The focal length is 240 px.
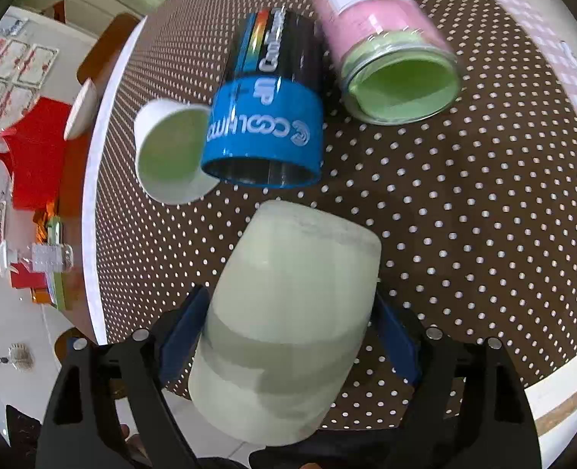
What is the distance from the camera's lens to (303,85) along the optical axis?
0.104 metres

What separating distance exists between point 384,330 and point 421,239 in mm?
57

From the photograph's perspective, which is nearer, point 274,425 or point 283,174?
point 274,425

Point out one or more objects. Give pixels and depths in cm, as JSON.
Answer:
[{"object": "dotted tablecloth", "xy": [458, 226], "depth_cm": 10.8}, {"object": "pale green cup", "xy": [286, 314], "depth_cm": 8.4}]

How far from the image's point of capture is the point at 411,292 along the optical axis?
11.9 centimetres

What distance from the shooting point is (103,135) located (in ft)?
1.019

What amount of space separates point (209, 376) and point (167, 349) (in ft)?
0.099

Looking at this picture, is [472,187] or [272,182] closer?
[472,187]

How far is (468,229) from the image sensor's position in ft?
0.346

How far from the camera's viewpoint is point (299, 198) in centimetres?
15.0

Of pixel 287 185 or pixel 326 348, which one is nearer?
pixel 326 348

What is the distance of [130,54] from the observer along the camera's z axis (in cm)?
32.9

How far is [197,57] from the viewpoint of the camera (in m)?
0.207

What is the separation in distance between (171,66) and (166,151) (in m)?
0.201

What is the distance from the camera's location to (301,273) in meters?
0.087

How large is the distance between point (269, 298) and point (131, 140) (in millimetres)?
304

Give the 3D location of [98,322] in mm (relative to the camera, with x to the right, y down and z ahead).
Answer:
(-328, 156, 289)

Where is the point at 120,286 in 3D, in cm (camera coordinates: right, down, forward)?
(-21.7, 6.9, 24.4)
